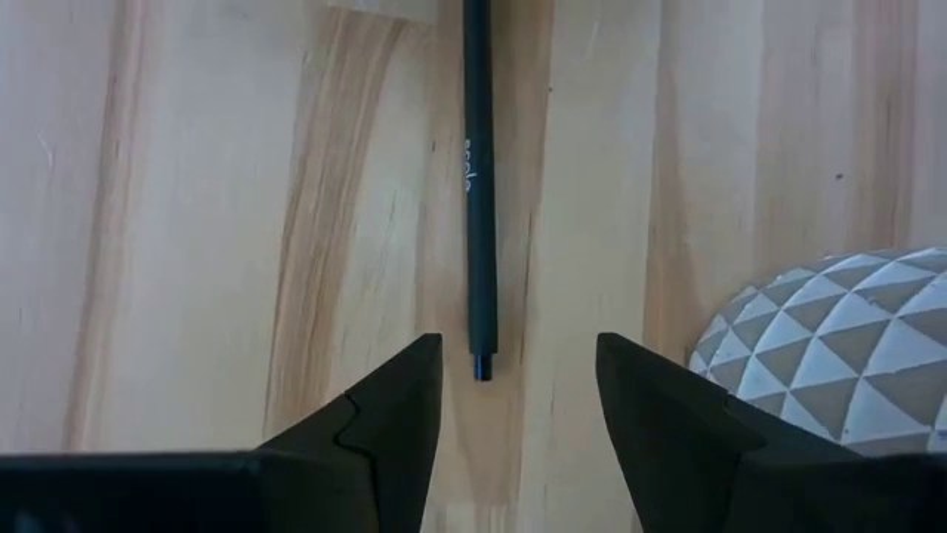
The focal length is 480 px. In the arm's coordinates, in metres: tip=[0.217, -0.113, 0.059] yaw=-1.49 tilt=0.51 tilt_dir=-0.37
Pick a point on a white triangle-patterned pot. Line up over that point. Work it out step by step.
White triangle-patterned pot: at (844, 341)
Where the gripper would land: (469, 343)
Offset right in the picture ~ 0.086 m
Offset up in the picture ~ 0.002 m
Picture right, in the arm's axes = (cos(yaw), sin(yaw)) = (cos(-1.49), sin(-1.49)) = (0.081, -0.997)
Picture up, in the arm's axes = (-sin(yaw), cos(yaw)) = (0.997, 0.081)
Move = offset right * picture right + offset up * picture up = 0.086 * (0.081, -0.997) + 0.002 * (0.997, 0.081) = (0.009, -0.086) m
Goal = tip + move = (0.217, -0.113) + (0.009, -0.086) = (0.226, -0.199) m
Length of the move = sqrt(0.009**2 + (-0.086)**2) = 0.086 m
Lined up before the move (within 0.02 m)? 0.086 >= 0.02, so no
